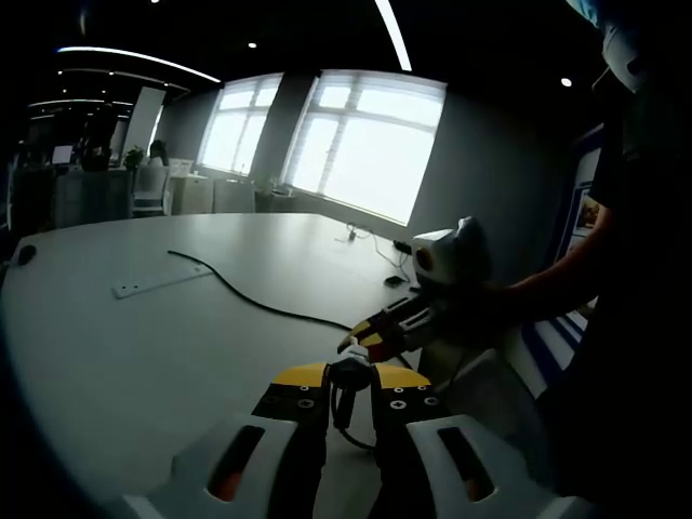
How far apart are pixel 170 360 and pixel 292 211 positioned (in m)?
2.686

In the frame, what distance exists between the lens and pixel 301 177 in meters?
2.845

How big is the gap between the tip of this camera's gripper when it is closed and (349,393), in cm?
1.6

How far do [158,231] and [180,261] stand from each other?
0.294 metres

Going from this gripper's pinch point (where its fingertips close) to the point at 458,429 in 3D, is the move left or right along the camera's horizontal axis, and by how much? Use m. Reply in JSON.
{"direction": "right", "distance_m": 0.031}

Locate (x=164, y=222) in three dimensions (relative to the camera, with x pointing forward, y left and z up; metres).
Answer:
(0.757, 0.821, 0.176)

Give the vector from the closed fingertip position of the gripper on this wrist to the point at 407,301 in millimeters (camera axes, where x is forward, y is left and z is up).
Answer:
(148, -63, 12)

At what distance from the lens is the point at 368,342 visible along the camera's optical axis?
0.228 m

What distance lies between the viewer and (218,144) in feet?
11.381

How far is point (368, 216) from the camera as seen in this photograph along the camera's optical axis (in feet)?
8.084

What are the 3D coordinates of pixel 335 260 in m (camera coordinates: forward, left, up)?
(1.014, 0.066, 0.009)

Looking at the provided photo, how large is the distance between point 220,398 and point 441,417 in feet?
1.025

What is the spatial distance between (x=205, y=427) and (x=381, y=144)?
2.708 metres

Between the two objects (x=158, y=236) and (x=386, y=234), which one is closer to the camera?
(x=158, y=236)

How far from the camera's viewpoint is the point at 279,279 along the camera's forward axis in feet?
2.167

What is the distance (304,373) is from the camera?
9.9cm

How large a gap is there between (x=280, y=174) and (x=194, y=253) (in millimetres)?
2616

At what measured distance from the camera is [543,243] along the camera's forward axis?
1693mm

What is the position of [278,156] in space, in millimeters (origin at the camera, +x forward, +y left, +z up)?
(2887, 1022, 1496)

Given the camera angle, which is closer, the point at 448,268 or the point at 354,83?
the point at 448,268

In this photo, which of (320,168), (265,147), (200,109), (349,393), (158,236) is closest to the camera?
(349,393)

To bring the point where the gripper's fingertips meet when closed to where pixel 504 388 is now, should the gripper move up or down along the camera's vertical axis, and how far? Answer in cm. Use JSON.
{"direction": "down", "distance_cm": 12.2}

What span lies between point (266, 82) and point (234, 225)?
3622 millimetres

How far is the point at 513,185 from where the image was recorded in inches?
69.58

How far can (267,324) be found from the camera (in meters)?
0.445

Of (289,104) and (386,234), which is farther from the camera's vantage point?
(289,104)

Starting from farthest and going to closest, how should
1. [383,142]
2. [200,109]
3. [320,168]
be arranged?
1. [200,109]
2. [320,168]
3. [383,142]
